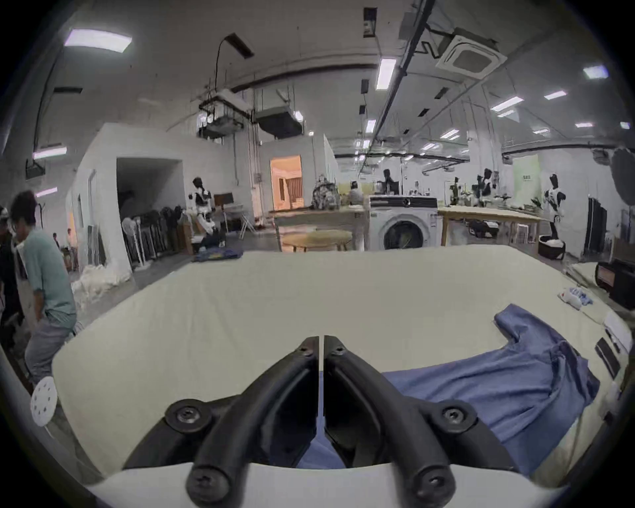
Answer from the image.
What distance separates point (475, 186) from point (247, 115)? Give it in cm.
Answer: Roughly 676.8cm in a straight line.
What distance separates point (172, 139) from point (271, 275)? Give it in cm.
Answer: Roughly 506.9cm in a straight line.
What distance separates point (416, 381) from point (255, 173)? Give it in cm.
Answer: Roughly 661.5cm in a straight line.
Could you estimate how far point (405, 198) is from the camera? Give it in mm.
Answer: Maybe 1314mm.
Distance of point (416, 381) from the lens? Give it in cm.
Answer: Maybe 24.6cm.
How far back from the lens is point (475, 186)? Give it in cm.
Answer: That's 364.7cm.
